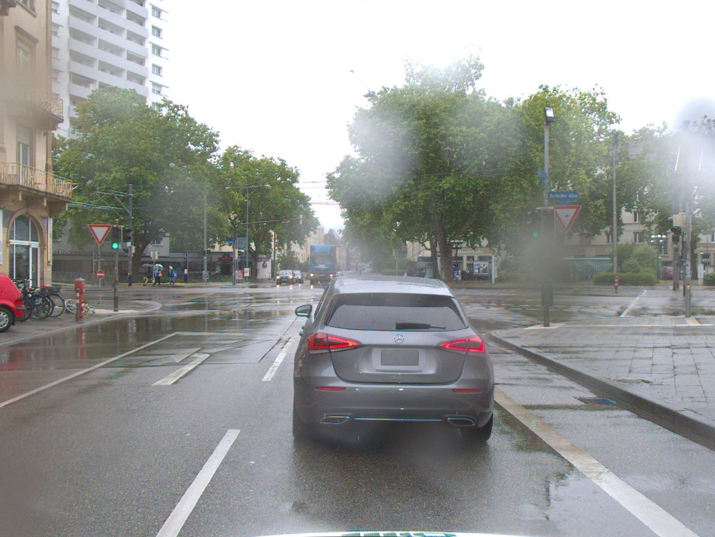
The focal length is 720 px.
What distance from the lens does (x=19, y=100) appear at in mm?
31290

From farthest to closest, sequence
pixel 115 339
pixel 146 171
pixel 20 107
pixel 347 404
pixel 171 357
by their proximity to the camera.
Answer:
pixel 146 171 > pixel 20 107 > pixel 115 339 > pixel 171 357 > pixel 347 404

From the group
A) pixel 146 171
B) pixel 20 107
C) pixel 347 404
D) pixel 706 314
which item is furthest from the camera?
pixel 146 171

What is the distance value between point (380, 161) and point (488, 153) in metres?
10.0

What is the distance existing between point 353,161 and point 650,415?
6091 centimetres

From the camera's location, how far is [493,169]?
63.0m

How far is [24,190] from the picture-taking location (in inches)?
1191

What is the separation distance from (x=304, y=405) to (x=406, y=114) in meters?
57.5

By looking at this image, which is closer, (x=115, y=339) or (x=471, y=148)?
(x=115, y=339)

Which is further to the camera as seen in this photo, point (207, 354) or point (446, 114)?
point (446, 114)

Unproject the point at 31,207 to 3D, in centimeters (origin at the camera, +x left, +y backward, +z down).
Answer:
(1488, -3299, -266)

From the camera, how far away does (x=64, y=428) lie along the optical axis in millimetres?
7090

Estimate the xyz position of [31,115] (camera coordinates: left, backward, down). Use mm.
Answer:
(14335, -31748, -6387)

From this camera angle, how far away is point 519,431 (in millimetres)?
5699

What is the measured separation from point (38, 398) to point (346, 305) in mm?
5416

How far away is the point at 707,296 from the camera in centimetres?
674

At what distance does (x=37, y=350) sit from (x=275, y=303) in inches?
739

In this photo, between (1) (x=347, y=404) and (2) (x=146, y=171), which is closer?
(1) (x=347, y=404)

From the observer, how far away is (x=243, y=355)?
12650 millimetres

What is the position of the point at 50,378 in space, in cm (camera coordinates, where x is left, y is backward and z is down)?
(452, -1067, 155)

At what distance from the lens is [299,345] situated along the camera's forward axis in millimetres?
5747

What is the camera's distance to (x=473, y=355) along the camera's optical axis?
5.78 meters

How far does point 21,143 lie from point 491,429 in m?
32.1
